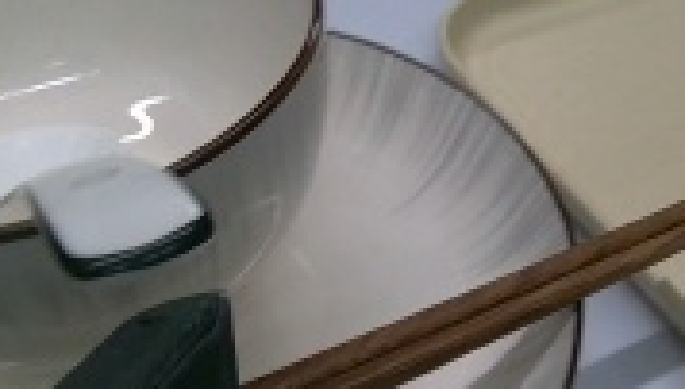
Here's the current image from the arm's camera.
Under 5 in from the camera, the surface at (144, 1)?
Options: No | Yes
No
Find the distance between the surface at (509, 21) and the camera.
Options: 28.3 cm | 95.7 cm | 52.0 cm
28.3 cm
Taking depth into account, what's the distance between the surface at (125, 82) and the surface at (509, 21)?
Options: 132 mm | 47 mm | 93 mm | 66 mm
132 mm
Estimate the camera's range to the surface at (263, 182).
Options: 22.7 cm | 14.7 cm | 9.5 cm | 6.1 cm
14.7 cm
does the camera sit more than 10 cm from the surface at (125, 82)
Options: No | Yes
Yes
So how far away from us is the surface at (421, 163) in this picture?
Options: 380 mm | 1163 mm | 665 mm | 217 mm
217 mm
